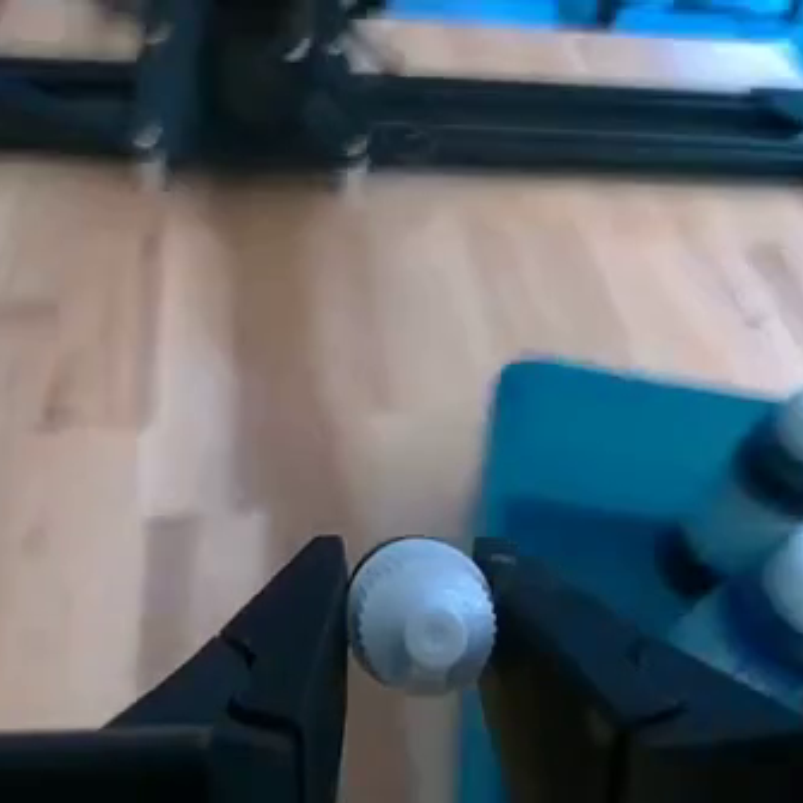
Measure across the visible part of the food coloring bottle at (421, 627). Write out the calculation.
Actual size ≈ 1.8 cm
Opposite edges: (421, 538), (421, 693)
Size in pixels = 693 - 538 = 155 px
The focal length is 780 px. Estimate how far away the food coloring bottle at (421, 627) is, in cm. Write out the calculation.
Distance = focal length * actual size / size in pixels = 780 * 1.8 / 155 = 9.1 cm
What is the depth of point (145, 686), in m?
0.242
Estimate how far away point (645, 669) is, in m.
0.067
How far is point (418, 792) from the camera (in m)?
0.233
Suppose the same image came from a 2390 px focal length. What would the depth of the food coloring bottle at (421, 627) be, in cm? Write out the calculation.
Distance = focal length * actual size / size in pixels = 2390 * 1.8 / 155 = 27.8 cm
